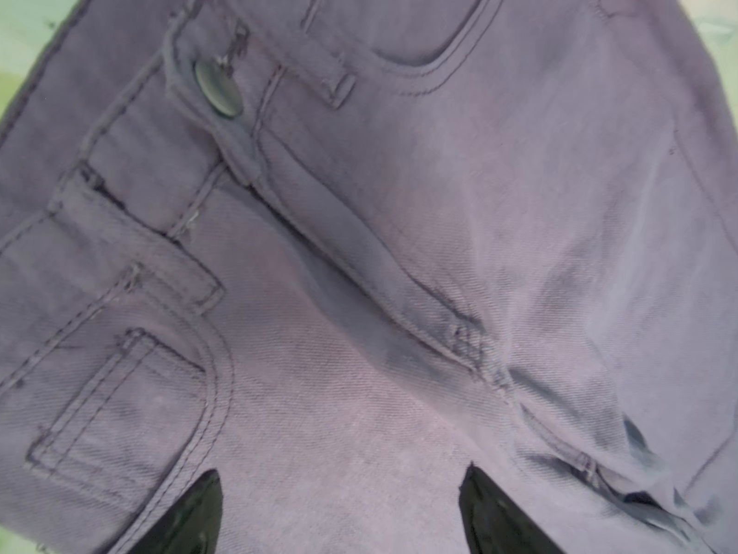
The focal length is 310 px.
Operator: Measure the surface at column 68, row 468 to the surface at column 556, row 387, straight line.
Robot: Around 24.3 centimetres
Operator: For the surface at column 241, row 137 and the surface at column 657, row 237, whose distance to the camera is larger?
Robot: The surface at column 657, row 237
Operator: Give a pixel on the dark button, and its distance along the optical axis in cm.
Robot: column 218, row 91, 11.5 centimetres
